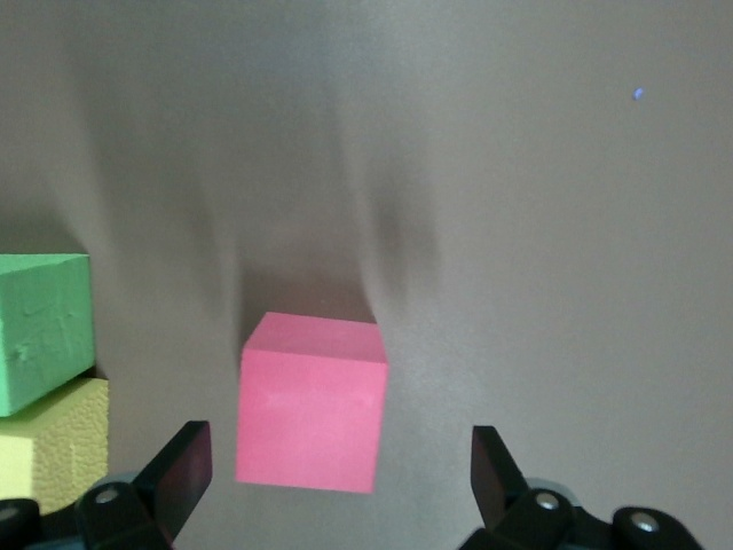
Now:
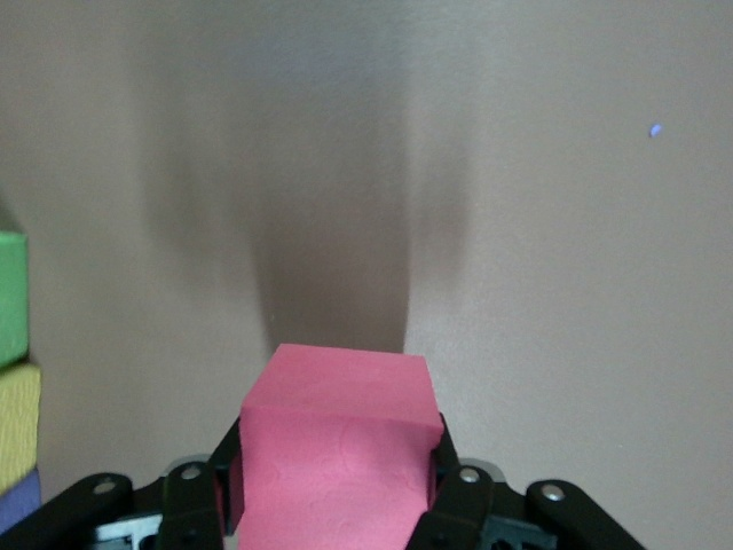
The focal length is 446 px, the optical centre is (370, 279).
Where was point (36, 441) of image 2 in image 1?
[107, 452]
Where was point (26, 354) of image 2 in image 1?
[93, 366]
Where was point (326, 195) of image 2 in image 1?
[360, 185]
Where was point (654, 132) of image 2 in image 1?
[638, 95]
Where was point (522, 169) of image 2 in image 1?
[528, 141]
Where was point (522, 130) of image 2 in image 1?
[524, 107]
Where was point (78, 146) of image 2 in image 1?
[131, 167]
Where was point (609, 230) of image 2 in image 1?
[611, 186]
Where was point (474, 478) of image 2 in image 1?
on the gripper
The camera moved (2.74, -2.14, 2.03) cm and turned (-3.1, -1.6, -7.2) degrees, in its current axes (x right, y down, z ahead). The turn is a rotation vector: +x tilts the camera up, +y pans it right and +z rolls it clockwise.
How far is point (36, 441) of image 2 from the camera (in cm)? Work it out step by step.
Match in image 1: (107, 452)
Lens distortion: small
Without the rotation = (107, 452) rotated by (3.1, 1.6, 7.2) degrees = (110, 390)
Shift in x = 110 - 36 = 74 px
Pixels from centre = 110 - 370 = -260 px
Depth = (focal length * move right - pixels from centre * move ahead) / shift = (446 * 2.74 - (-260) * 2.03) / 74 = (1222.04 - (-527.8)) / 74 = 1749.84 / 74 = 23.6 cm
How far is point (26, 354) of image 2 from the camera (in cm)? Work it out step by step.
Match in image 1: (93, 366)
Lens distortion: small
Without the rotation = (93, 366) rotated by (3.1, 1.6, 7.2) degrees = (105, 306)
Shift in x = 105 - 26 = 79 px
Pixels from centre = 105 - 370 = -265 px
Depth = (focal length * move right - pixels from centre * move ahead) / shift = (446 * 2.74 - (-265) * 2.03) / 79 = (1222.04 - (-537.95)) / 79 = 1759.99 / 79 = 22.3 cm
